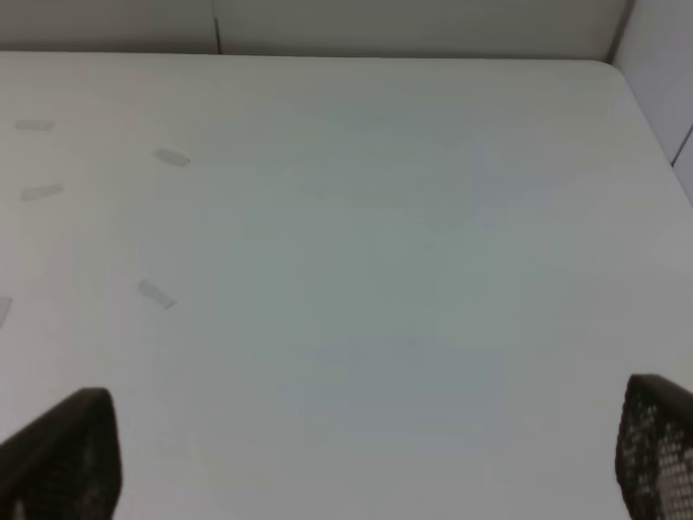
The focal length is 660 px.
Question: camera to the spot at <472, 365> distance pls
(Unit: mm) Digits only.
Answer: 441

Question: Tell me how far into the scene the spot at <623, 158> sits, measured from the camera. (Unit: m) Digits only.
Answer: 0.595

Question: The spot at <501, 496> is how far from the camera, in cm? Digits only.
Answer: 38.4

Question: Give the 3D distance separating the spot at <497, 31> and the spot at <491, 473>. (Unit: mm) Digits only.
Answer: 463

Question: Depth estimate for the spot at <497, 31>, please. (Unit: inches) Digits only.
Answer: 26.6

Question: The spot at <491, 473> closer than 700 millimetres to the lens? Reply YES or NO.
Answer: YES.

